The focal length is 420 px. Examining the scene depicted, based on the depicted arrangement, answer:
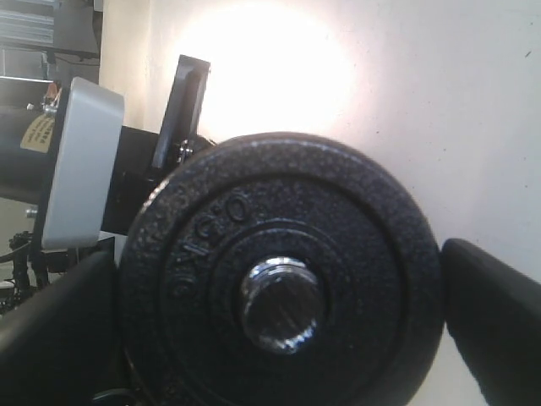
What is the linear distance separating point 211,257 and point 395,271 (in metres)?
0.042

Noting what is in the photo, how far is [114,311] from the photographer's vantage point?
0.316 ft

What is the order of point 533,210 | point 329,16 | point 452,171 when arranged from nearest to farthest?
point 533,210 → point 452,171 → point 329,16

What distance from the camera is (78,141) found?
205 millimetres

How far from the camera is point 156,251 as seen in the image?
94 millimetres

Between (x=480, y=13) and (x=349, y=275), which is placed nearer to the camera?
(x=349, y=275)

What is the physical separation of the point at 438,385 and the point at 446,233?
0.250ft

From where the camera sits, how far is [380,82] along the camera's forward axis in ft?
0.824

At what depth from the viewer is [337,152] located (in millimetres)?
95

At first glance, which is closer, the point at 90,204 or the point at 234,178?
the point at 234,178

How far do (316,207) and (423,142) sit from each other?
0.148m

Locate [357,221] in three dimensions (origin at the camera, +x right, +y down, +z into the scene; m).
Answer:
(0.020, 0.008, 0.096)

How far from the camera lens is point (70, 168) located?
0.672ft

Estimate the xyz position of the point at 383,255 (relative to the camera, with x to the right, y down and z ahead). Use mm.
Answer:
(26, 16, 97)

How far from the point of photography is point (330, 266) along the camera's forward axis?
0.095m

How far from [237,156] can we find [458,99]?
15.3cm

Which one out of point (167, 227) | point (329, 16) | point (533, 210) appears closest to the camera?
point (167, 227)

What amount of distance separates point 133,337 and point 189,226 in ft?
0.091

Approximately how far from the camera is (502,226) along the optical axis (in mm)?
183

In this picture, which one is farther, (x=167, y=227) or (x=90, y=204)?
(x=90, y=204)

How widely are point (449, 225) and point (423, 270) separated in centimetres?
12.2

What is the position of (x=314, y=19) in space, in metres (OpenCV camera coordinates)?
(0.033, -0.126, 0.315)

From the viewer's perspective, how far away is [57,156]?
0.670 feet
